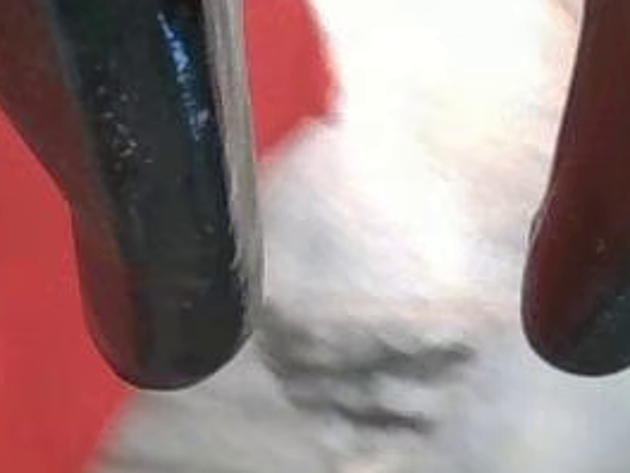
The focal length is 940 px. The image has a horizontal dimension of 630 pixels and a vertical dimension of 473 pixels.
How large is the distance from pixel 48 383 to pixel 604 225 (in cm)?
34.4

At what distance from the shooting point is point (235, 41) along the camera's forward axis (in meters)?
0.072

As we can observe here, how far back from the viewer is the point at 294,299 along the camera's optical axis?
753 millimetres

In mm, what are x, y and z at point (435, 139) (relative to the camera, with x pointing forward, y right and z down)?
(695, 87, -69)

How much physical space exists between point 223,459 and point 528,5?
0.454m

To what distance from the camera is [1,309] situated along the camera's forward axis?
1.220ft

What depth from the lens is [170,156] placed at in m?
0.063

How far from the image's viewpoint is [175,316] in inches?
3.21

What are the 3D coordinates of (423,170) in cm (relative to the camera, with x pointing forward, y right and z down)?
(70.5, 8.0, -4.7)

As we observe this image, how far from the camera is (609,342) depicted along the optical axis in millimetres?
91

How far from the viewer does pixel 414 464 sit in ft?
2.742

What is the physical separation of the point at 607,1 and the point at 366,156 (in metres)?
0.620

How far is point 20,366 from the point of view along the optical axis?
377 millimetres

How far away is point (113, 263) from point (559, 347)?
0.048 m

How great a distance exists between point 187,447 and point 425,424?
0.211 meters

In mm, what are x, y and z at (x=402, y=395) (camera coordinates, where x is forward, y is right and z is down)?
(802, 75, 137)

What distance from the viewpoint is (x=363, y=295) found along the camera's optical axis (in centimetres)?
75.5
